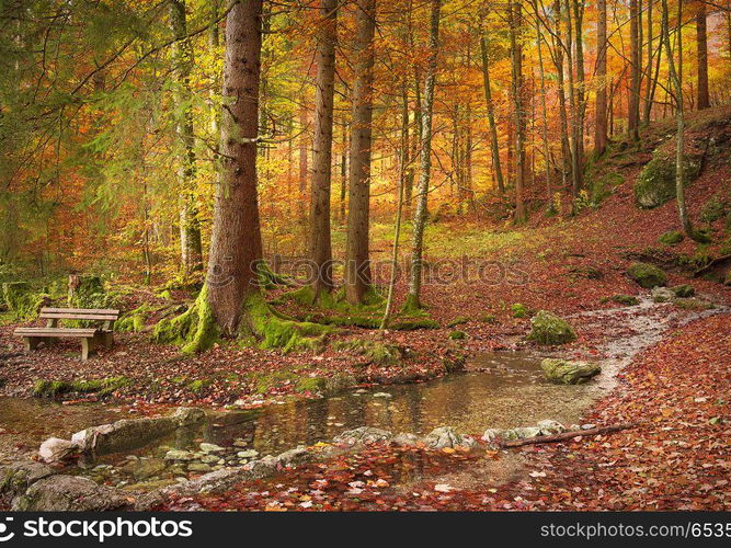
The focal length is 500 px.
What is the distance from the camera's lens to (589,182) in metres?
24.5

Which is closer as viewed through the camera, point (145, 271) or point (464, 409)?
point (464, 409)

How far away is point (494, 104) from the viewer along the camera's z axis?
785 inches

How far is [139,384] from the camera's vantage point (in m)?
7.81

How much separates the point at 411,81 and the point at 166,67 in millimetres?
5326

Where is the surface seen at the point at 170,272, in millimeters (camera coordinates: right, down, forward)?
(-5783, -48, 14720)

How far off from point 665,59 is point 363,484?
3552 centimetres

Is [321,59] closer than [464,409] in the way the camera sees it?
No

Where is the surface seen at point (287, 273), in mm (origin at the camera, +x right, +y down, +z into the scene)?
(-3278, -22, 20918)

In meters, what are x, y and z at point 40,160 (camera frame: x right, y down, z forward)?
(-4.78, -1.66, 7.29)

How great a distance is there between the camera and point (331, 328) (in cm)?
1008

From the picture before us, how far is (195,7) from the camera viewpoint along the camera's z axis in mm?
13651

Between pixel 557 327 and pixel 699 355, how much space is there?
3.34 m

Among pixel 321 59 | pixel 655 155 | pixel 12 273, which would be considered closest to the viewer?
pixel 321 59

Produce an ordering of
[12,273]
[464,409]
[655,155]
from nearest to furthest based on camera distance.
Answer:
[464,409] < [12,273] < [655,155]

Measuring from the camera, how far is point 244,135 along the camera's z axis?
9083 millimetres

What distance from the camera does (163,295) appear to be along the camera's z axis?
1213 centimetres

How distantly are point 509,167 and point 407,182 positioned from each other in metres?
7.50

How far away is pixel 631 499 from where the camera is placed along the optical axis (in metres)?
3.90

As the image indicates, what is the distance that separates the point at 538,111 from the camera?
2845 cm

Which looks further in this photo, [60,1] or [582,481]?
[60,1]

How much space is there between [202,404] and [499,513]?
193 inches

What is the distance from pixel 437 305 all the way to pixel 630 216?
39.0 ft
